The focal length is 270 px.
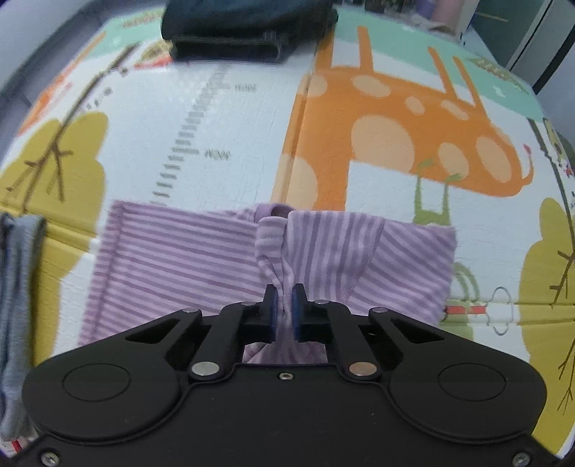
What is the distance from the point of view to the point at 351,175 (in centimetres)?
25.5

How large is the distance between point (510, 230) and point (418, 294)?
0.220m

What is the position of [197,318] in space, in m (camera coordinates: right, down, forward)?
(-0.029, 0.030, 0.080)

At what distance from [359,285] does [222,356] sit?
103 mm

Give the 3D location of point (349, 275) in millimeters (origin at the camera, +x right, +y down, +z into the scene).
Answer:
(35, 27, 146)

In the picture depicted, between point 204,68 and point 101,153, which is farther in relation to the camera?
point 204,68

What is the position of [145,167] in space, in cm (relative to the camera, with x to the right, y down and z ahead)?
(-15.3, -6.4, 25.4)

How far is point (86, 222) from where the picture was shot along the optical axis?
0.230 metres

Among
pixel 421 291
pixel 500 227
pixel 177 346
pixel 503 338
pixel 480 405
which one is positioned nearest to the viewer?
pixel 480 405

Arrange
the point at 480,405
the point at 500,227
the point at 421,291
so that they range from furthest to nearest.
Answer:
the point at 500,227
the point at 421,291
the point at 480,405

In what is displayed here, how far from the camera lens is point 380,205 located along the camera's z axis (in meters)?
0.244

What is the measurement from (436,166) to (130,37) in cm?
63.2

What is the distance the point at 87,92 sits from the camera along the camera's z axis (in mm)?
315

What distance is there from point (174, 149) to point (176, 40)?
0.199 metres

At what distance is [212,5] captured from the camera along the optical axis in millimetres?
292

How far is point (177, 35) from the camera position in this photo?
306 mm

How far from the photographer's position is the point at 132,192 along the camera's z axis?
9.57 inches

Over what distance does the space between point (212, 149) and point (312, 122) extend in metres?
0.111

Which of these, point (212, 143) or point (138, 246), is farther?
point (212, 143)

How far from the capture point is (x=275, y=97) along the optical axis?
0.292 metres

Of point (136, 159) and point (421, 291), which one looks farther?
point (136, 159)

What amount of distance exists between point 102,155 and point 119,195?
0.246 feet

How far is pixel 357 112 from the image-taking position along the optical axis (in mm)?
288
